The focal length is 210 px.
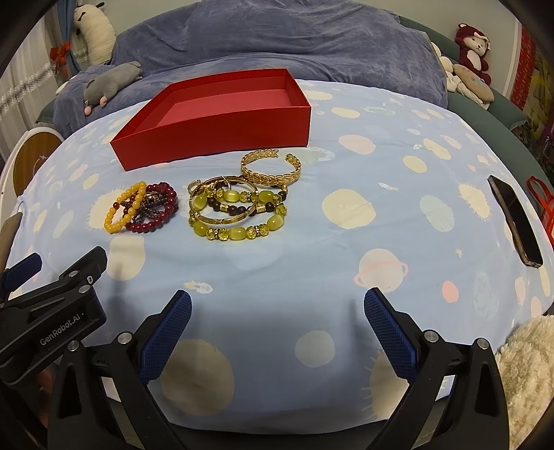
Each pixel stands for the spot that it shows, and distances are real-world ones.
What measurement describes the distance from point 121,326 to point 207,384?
0.078 m

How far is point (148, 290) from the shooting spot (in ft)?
0.443

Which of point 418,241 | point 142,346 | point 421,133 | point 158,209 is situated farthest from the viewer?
point 421,133

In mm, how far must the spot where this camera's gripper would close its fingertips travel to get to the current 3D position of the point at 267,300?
11

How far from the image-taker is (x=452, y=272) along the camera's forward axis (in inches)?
5.31

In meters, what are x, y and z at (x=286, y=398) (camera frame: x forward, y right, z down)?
(0.096, 0.005, 0.095)

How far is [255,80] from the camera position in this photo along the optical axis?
0.343m

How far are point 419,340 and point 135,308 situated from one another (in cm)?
17.3

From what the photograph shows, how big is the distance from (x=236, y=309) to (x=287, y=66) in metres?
0.958

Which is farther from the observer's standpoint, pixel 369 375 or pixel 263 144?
pixel 263 144

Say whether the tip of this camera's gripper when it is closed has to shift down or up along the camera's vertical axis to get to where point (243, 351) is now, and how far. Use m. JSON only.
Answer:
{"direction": "down", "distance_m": 0.034}

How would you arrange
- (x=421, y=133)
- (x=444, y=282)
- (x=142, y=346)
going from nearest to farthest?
1. (x=142, y=346)
2. (x=444, y=282)
3. (x=421, y=133)

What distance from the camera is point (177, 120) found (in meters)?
0.299

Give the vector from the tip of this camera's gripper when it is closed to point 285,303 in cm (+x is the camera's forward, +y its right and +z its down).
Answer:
(0.2, 0.4, 0.8)

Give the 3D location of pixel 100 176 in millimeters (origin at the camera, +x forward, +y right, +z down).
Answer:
(225, -258, -82)

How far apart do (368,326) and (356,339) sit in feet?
0.040

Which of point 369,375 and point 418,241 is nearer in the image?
point 369,375

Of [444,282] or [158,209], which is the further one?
[158,209]

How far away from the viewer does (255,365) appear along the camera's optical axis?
4.28 inches

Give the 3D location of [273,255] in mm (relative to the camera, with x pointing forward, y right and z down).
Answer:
(152, -3, 16)

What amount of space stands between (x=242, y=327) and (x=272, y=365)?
3.0 centimetres

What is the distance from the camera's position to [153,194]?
17.7 centimetres

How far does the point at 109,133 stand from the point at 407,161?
55.3cm

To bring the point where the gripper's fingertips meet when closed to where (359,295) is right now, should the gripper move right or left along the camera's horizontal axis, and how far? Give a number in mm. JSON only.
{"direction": "right", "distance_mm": 53}

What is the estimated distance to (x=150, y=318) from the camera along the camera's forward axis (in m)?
0.079

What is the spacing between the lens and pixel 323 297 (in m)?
0.133

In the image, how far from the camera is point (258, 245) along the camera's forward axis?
157 mm
